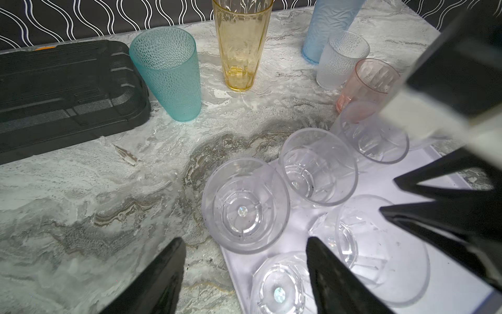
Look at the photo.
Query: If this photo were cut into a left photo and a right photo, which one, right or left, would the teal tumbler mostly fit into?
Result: left
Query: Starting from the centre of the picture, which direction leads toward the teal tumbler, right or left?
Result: left
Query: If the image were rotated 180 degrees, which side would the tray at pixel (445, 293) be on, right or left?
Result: left
